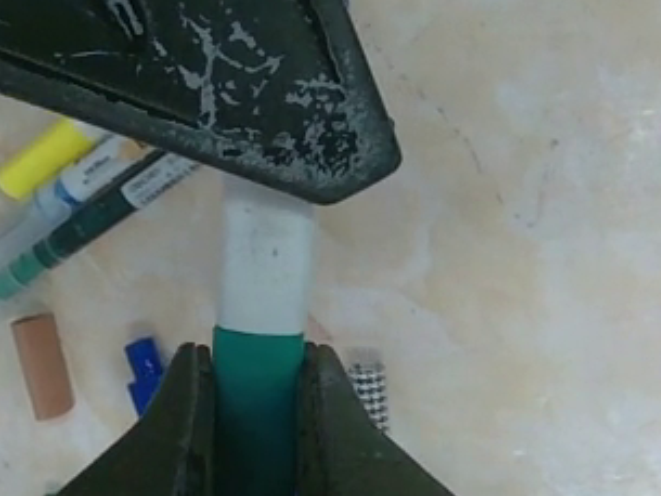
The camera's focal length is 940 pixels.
- Seen from the camera, which is farther off, the surface at column 198, row 20 or the surface at column 27, row 369? Reply in plain English.
- The surface at column 27, row 369, I'd say.
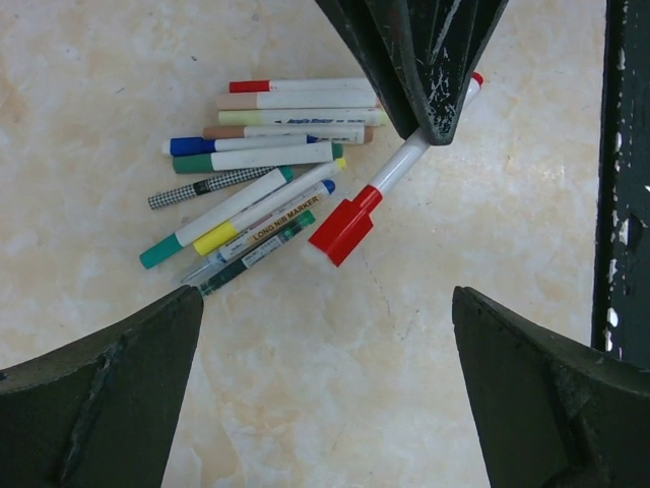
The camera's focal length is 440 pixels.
- Seen from the camera, which is farther off, the surface at column 163, row 165 or the surface at column 165, row 447? Reply in plain English.
- The surface at column 163, row 165, I'd say.
